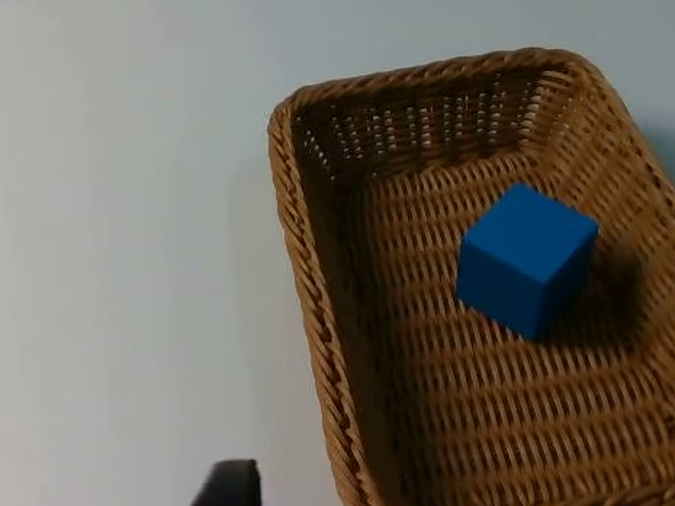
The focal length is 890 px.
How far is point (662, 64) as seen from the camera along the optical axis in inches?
25.12

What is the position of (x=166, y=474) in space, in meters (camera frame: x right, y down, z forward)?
(-0.086, 0.111, 0.442)

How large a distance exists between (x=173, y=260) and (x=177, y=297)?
1.21 inches

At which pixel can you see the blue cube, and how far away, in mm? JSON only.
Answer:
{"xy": [529, 260], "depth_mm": 439}

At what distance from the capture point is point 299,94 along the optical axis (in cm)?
53.0

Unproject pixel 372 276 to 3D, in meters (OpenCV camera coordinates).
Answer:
(0.020, 0.013, 0.509)

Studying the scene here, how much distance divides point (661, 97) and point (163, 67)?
0.35 meters

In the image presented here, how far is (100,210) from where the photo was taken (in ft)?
1.88

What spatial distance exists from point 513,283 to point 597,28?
30.7 cm

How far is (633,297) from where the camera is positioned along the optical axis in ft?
1.56

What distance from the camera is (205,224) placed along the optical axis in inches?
21.98

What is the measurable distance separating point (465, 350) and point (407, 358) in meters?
0.03

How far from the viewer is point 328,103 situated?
0.53 m

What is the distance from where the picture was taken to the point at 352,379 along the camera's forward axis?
0.41 meters

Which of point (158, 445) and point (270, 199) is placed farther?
point (270, 199)

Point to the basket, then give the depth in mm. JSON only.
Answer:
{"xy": [302, 251], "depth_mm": 451}

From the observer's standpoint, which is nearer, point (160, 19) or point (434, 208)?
point (434, 208)

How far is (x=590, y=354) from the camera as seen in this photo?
1.524 feet

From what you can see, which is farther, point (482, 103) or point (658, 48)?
point (658, 48)
